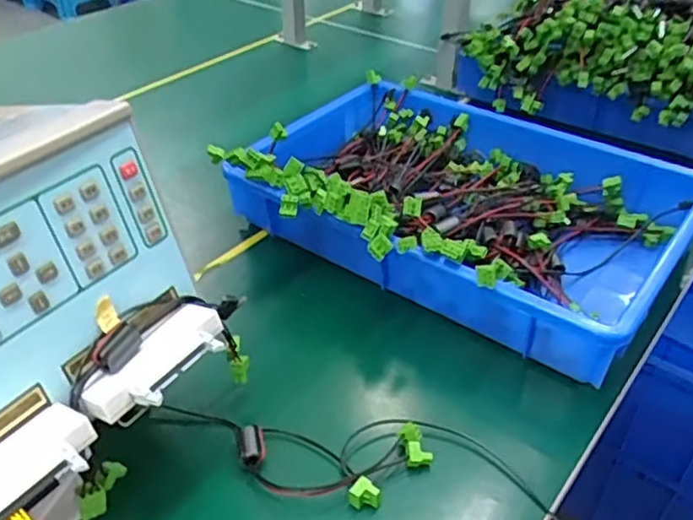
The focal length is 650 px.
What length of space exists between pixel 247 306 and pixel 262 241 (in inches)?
4.05

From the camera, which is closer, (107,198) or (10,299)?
(10,299)

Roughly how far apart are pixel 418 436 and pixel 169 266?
0.721ft

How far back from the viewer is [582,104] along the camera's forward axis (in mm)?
840

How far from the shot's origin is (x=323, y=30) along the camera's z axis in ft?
3.710

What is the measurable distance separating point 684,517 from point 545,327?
76.7 centimetres

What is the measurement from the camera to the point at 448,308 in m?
0.586

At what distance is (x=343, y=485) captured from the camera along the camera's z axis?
1.517 feet

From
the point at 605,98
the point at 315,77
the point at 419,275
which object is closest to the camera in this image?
the point at 419,275

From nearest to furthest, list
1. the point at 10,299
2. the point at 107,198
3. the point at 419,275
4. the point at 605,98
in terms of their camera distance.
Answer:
the point at 10,299 → the point at 107,198 → the point at 419,275 → the point at 605,98

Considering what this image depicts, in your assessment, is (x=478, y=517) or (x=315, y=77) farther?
(x=315, y=77)

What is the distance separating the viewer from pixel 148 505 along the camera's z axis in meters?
0.457

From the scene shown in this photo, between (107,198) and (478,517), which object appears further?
(478,517)

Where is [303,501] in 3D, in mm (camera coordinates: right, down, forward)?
(-30, 170, 455)

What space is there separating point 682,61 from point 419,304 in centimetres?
47.1

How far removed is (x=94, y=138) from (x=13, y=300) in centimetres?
10.5

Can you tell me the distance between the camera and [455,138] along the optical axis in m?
0.784

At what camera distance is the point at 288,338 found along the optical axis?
1.995 feet

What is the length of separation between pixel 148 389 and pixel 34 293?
0.280 feet

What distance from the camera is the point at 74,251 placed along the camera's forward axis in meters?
0.380

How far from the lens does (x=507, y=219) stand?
0.668m

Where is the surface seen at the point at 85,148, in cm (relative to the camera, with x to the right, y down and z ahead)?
(-15.4, -6.5, 37.8)

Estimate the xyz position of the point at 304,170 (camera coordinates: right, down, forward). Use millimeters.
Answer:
(-42, -89, 635)
